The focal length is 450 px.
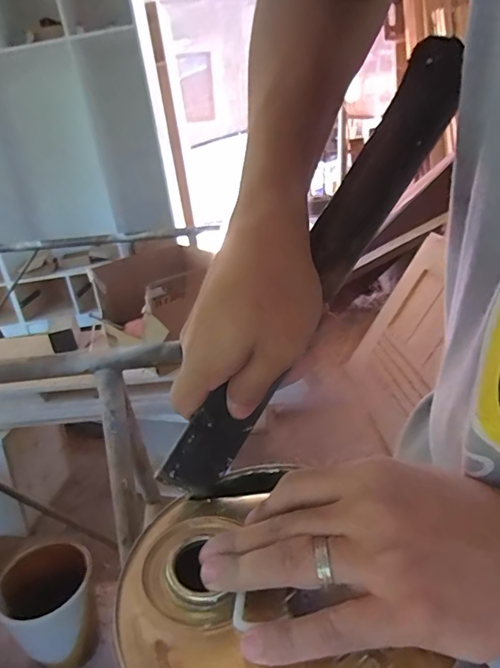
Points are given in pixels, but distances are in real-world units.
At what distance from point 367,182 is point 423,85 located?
0.217 feet

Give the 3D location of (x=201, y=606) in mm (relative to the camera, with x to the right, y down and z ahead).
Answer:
(-24, 136, 220)

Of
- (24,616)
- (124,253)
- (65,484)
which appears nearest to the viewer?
(24,616)

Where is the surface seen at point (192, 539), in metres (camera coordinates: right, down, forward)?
(-0.033, 0.117, 0.252)

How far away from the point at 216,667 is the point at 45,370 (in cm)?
74.1

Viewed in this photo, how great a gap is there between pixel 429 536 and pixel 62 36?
278.3cm

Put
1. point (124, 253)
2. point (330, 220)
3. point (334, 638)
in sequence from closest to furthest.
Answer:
point (334, 638) < point (330, 220) < point (124, 253)

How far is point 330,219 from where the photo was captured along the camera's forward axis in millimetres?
273

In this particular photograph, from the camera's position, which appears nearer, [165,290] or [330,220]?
[330,220]

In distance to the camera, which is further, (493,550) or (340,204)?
(340,204)

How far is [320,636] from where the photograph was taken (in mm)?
185

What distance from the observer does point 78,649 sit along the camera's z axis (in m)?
0.364

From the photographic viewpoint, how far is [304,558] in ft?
0.651

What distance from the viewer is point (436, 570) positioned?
18.4cm

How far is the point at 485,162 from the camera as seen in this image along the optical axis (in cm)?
21.5

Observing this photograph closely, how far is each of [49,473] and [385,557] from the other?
1.685 m

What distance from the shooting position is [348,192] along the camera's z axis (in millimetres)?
278

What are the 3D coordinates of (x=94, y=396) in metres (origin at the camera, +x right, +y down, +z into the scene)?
(-0.478, 0.190, 1.359)

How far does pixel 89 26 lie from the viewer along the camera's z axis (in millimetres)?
2360

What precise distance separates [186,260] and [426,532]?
145.8 cm

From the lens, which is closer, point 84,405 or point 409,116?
point 409,116

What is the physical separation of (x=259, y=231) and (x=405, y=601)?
18.4 cm

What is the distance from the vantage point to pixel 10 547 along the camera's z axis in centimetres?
143.4
